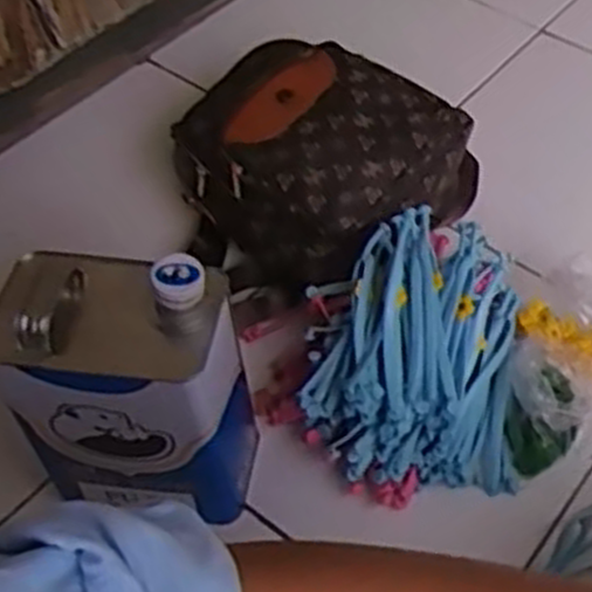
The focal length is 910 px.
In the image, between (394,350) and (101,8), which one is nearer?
(394,350)

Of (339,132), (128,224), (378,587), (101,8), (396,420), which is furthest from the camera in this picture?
(101,8)

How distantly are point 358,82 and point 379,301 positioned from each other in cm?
25.0

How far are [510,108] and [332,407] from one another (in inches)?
20.53

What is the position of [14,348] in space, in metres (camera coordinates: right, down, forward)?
(-0.199, 0.036, 0.684)

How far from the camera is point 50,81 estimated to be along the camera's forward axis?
1.123m

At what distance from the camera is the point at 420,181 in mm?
914

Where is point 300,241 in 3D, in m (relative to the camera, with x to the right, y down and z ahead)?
(0.005, -0.055, 0.914)

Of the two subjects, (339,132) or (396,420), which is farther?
(339,132)

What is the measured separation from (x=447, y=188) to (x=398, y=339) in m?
0.233

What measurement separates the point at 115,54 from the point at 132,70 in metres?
0.029

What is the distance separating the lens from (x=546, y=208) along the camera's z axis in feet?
3.364

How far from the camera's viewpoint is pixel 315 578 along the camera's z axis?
0.328m

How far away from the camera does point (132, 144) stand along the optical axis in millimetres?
1068

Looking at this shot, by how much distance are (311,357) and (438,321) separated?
122 mm

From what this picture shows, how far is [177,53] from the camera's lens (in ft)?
3.892

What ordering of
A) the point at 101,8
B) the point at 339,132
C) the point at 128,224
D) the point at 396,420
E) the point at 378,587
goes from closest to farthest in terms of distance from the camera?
the point at 378,587 < the point at 396,420 < the point at 339,132 < the point at 128,224 < the point at 101,8

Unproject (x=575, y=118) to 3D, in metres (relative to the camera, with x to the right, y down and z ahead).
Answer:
(0.354, -0.225, 1.114)

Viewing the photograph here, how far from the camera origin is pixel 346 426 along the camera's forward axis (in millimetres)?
822

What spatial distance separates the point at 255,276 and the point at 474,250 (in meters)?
0.245

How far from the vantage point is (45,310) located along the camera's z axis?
709mm

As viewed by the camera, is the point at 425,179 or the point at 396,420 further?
the point at 425,179

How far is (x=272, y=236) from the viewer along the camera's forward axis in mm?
932
